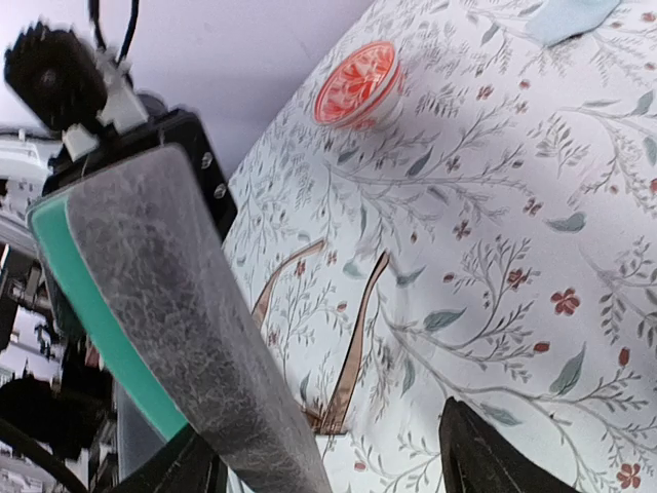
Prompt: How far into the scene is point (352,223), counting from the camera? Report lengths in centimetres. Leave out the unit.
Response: 33.0

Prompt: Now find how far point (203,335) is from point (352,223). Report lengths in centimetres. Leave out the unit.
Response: 26.8

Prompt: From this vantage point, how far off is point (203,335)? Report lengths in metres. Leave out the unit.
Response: 0.068

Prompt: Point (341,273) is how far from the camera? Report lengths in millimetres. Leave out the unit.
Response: 313

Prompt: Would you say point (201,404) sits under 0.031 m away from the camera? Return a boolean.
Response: false

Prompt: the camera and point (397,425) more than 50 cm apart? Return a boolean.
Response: false

